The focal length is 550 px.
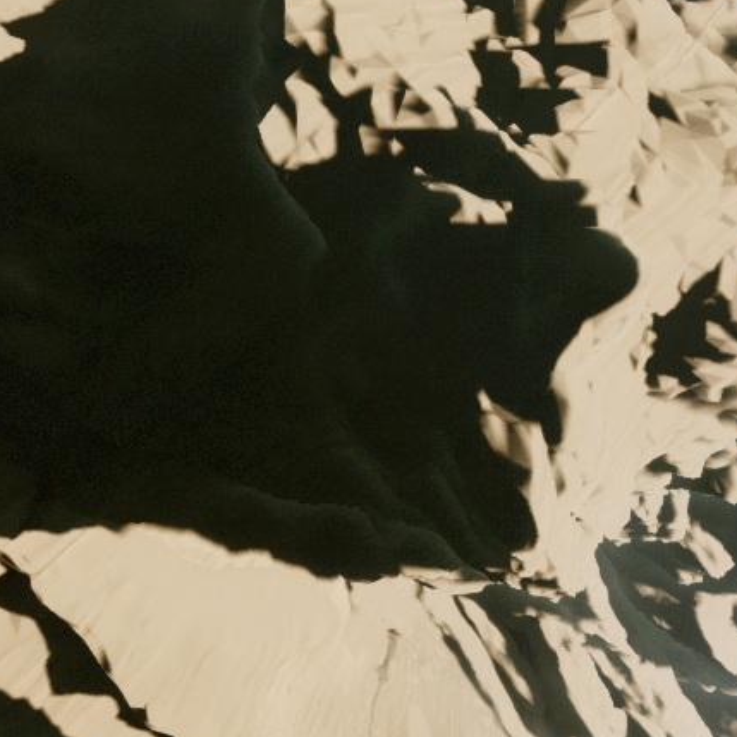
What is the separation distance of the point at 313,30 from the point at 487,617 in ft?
139

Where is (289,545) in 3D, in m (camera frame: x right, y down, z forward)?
(-4.33, 9.75, 29.76)

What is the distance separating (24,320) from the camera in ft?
50.5

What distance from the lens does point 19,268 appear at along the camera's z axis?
618 inches

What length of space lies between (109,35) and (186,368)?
10796 mm

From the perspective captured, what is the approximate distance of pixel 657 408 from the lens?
20623 millimetres

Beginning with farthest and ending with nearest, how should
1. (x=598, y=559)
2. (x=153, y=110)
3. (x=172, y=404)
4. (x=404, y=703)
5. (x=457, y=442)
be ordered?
(x=598, y=559)
(x=404, y=703)
(x=153, y=110)
(x=172, y=404)
(x=457, y=442)

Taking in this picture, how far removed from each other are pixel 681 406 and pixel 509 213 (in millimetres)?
13650

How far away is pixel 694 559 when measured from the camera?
148 feet

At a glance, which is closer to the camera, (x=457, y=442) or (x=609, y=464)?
(x=457, y=442)

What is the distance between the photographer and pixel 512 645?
42.7m

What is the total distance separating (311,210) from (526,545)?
29.4ft

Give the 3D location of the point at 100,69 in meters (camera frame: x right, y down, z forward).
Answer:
(-7.93, -8.80, 16.86)

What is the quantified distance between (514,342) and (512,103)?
355 inches

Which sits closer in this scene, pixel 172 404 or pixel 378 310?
pixel 378 310

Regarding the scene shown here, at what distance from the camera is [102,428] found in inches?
598

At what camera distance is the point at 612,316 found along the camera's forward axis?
1025cm

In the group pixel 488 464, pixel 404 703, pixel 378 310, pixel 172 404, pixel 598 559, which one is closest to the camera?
pixel 488 464

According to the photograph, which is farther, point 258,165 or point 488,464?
point 258,165

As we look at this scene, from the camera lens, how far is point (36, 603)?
712 inches

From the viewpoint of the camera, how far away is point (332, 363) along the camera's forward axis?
1188 cm

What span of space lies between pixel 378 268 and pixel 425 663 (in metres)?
31.8

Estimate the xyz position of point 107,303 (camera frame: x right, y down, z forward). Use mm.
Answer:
(-7344, -1798, 15701)
